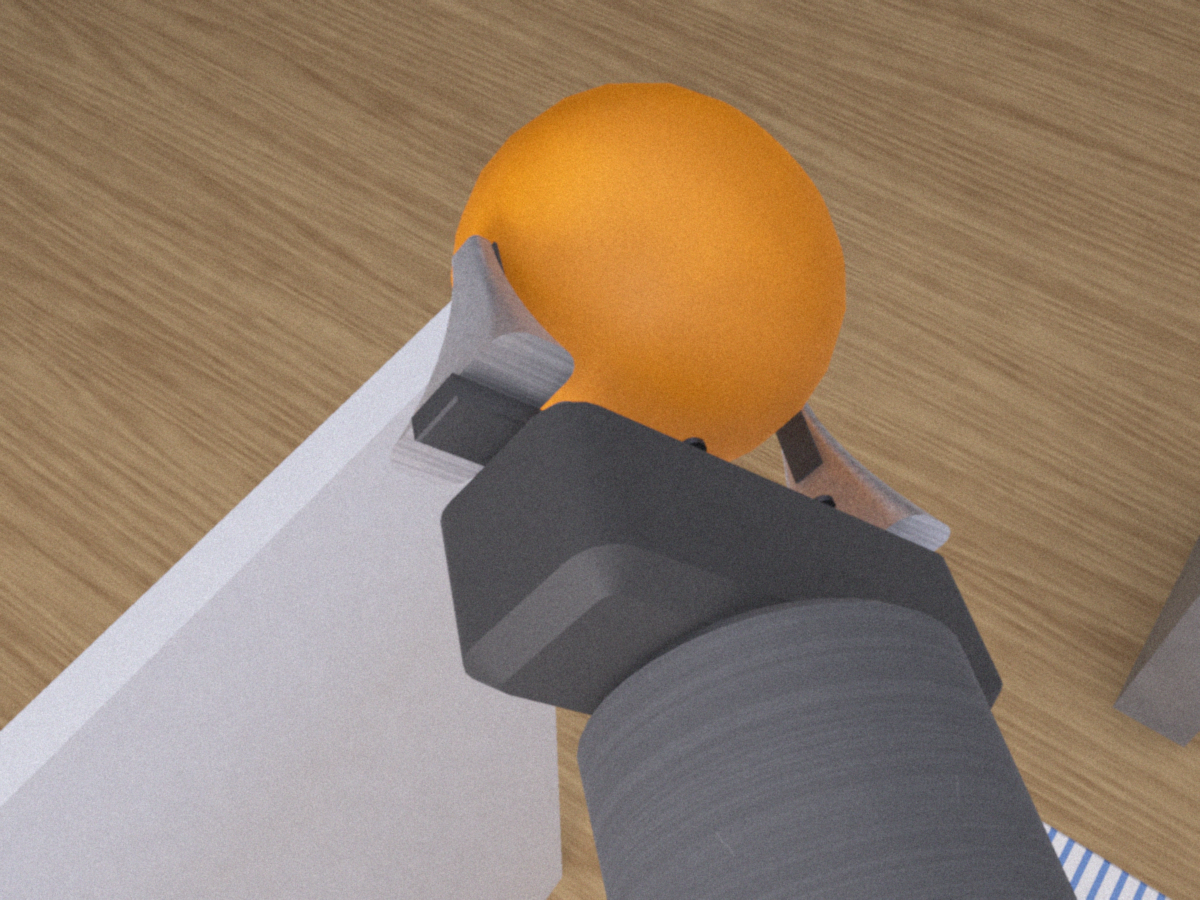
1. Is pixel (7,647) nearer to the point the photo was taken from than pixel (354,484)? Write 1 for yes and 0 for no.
0
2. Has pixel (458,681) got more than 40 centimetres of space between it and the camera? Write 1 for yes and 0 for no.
1
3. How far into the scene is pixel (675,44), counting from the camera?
around 189.6 centimetres
